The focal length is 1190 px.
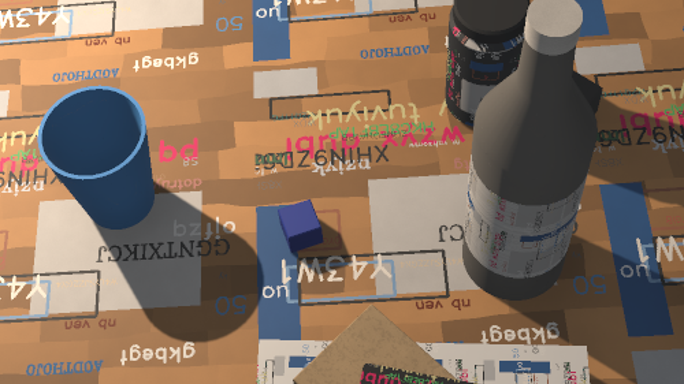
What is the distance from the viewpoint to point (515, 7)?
2.862 ft

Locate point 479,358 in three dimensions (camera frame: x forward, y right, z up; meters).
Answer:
(0.847, 0.096, -0.116)

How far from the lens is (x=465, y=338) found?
891 millimetres

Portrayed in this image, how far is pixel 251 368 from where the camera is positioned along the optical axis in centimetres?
88.6

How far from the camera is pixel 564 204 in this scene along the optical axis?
2.565 ft

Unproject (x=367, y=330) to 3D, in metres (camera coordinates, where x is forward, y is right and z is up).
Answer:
(0.773, 0.016, -0.089)

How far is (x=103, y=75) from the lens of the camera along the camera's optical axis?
1.021 metres

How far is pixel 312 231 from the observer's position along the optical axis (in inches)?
35.86

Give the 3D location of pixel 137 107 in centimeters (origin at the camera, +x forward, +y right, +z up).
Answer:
(87.7, -15.3, 6.3)

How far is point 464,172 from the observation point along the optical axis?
958 millimetres

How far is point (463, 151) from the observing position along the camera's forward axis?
96.8cm

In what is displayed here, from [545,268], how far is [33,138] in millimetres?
438

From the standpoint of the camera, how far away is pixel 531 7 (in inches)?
26.05
